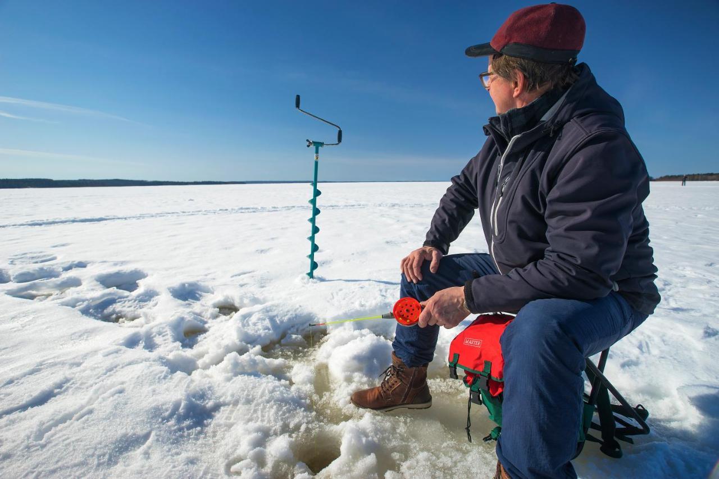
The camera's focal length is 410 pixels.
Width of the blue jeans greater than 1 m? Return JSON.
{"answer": false}

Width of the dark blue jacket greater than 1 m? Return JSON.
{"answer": false}

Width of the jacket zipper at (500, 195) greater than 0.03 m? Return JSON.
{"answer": false}

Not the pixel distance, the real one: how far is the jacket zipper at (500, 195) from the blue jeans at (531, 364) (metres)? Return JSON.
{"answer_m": 0.473}

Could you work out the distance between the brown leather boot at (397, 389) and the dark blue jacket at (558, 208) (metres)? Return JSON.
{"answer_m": 0.735}

